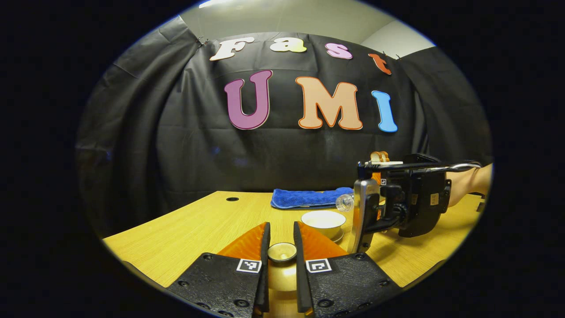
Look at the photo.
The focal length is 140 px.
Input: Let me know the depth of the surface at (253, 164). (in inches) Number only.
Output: 27.0
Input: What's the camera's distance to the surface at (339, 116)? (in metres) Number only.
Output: 0.632
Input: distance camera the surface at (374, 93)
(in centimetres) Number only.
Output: 62.2
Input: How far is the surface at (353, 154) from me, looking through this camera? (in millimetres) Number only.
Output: 663
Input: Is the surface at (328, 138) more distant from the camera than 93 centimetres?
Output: No.
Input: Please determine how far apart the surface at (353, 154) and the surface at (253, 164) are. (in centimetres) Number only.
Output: 50.1
